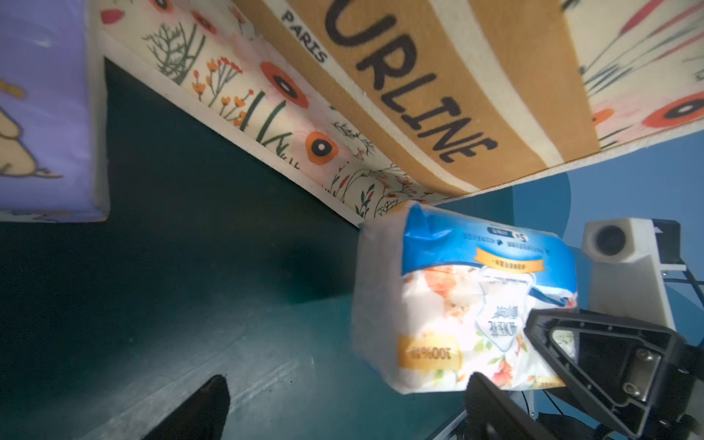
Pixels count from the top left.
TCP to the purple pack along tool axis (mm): 26
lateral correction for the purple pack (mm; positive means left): 91
